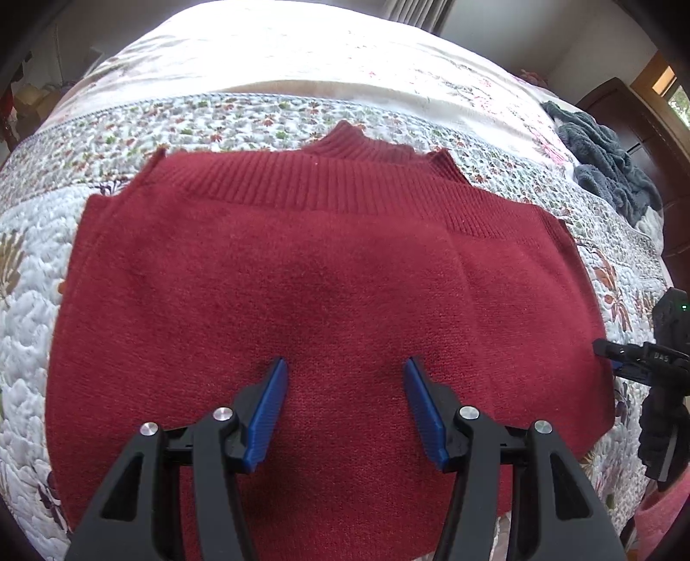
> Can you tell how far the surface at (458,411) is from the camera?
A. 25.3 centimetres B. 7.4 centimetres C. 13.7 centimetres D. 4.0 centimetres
B
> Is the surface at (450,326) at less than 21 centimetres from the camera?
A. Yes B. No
A
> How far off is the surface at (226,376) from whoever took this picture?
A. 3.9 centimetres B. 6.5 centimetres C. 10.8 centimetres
C
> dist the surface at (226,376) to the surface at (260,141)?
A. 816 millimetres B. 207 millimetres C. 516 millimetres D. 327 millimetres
B
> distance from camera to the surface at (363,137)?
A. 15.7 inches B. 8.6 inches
B
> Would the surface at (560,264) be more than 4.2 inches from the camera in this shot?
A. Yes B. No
A
